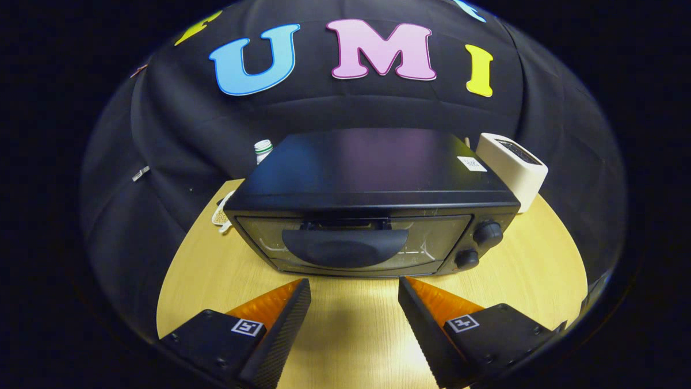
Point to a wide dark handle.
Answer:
(344, 246)

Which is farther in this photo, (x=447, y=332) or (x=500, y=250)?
(x=500, y=250)

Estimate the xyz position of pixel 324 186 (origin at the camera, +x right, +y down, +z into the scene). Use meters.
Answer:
(-0.020, -0.009, 0.176)

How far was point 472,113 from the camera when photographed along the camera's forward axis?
631 millimetres

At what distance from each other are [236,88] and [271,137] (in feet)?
0.968

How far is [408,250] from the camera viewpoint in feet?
0.616

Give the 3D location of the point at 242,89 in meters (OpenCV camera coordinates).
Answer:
(-0.390, -0.457, 0.520)

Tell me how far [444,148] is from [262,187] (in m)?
0.234

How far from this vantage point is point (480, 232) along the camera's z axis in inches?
5.94

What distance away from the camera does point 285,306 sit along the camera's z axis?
96mm

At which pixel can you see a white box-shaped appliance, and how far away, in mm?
(514, 167), 288 mm

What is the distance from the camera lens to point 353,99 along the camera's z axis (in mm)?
607

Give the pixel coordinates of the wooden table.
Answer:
[212,278]

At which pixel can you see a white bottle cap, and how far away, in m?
(262, 147), 0.395 m

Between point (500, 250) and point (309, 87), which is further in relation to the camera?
point (309, 87)

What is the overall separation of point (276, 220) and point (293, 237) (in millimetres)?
25

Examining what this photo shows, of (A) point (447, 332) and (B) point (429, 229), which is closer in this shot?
(A) point (447, 332)

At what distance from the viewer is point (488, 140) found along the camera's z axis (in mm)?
384

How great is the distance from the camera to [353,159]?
215 mm

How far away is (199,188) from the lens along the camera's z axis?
69.2cm

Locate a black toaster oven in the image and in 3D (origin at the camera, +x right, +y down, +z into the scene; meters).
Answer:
[373, 180], at (0.026, -0.015, 0.175)

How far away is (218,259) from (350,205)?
14.27 inches
